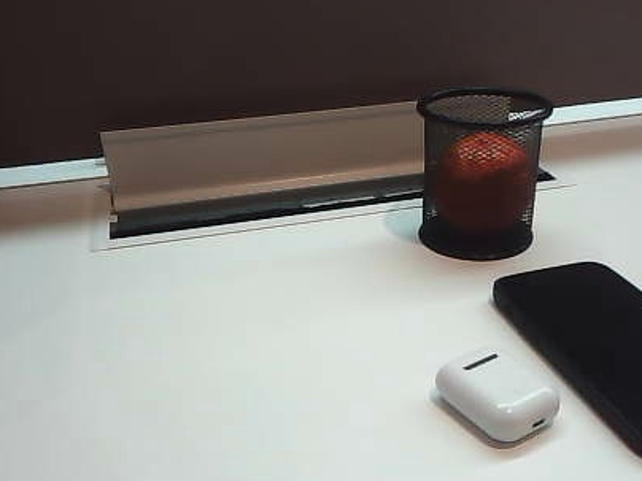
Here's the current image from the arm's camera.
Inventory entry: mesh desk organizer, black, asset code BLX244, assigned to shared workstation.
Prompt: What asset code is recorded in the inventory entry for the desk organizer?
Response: The recorded asset code is BLX244.

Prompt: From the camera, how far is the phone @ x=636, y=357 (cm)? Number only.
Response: 36.3

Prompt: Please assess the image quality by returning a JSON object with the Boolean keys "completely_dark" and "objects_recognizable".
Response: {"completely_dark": false, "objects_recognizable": true}

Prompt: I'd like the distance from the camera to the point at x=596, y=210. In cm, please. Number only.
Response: 55.7

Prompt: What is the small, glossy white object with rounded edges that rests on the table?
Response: A wireless earbud case

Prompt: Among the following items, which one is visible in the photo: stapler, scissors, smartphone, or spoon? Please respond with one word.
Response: Smartphone

